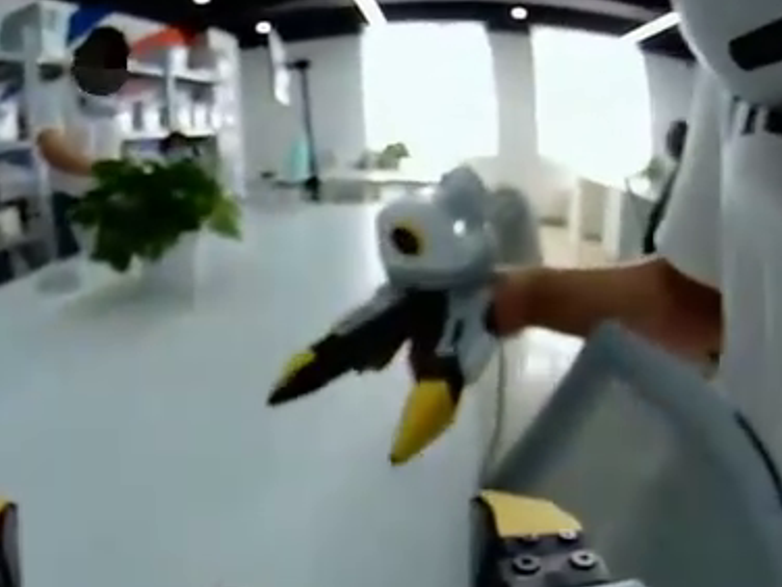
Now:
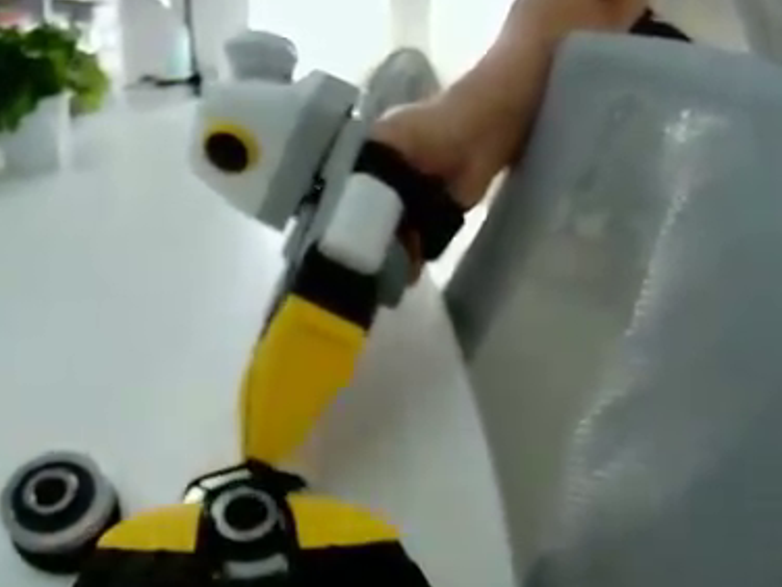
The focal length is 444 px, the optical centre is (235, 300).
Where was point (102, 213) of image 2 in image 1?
[243, 373]
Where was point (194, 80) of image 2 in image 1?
[311, 183]
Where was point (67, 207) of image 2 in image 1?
[211, 356]
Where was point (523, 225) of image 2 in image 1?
[541, 456]
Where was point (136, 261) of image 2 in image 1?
[273, 436]
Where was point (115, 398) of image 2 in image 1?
[262, 551]
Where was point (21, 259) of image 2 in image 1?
[181, 413]
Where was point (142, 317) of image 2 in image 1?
[279, 491]
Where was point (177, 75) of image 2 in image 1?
[297, 178]
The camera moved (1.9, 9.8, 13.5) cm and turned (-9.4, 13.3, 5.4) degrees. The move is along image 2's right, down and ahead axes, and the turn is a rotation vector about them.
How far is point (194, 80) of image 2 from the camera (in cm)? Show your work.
Match in image 1: (311, 183)
Lens distortion: too large to triangulate
Estimated depth ≈ 197.8 cm
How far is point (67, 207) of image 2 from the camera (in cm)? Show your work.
Match in image 1: (211, 356)
Lens distortion: too large to triangulate
Estimated depth ≈ 49.2 cm
